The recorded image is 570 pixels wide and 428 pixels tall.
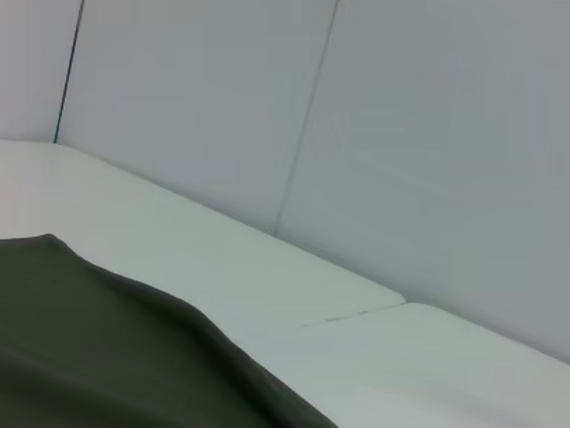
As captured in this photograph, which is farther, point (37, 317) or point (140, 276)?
point (140, 276)

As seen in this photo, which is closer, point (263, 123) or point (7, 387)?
point (7, 387)

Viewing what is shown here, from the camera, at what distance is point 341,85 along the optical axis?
100.8 centimetres

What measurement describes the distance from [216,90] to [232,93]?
27 mm

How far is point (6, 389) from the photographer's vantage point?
48.4 cm

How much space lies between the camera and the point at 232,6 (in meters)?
1.085

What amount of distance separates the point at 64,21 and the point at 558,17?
66.1cm

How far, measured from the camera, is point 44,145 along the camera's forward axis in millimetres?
1197

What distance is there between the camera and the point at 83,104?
1.220m

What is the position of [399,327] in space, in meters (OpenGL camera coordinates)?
(0.109, -0.109, -0.822)

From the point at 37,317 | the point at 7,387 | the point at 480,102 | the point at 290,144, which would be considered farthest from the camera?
the point at 290,144

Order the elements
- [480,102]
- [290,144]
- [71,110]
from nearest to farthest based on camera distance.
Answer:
[480,102]
[290,144]
[71,110]

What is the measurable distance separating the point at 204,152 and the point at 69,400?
66.4 cm

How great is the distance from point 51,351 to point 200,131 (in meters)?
0.604

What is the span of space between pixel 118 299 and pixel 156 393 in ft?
0.545

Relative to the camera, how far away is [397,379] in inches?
26.85

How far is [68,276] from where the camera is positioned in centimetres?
69.6

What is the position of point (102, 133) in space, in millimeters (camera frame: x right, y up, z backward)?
(-258, 115, -1207)

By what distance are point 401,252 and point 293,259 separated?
0.123m

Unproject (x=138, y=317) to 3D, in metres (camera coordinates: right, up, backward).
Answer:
(-0.112, -0.079, -0.652)

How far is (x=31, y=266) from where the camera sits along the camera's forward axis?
700 mm

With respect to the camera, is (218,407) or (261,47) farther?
(261,47)

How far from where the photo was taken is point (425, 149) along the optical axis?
953mm
